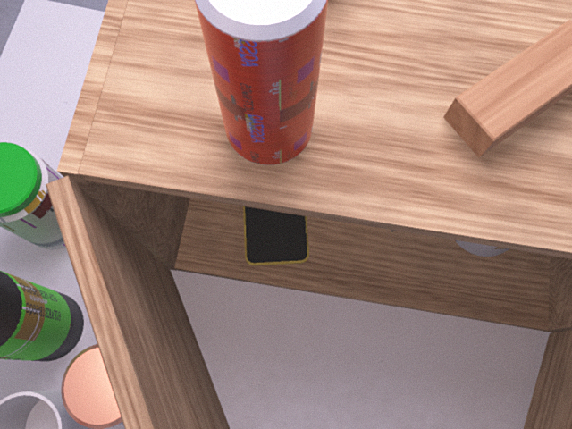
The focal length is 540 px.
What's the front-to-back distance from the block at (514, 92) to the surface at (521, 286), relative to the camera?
about 0.299 m
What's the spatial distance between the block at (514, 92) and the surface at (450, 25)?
about 0.073 m
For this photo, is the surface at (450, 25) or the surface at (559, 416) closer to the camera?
the surface at (450, 25)
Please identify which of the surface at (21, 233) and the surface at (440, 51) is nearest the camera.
the surface at (440, 51)
